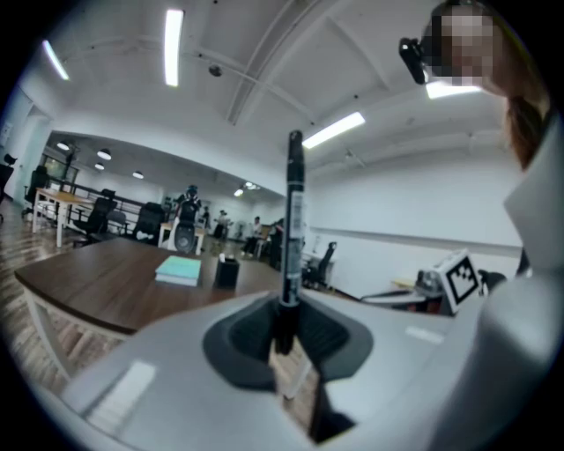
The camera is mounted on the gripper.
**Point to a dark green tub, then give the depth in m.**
dark green tub not found

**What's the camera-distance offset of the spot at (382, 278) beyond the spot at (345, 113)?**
roughly 0.30 meters

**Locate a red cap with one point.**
can't see any red cap

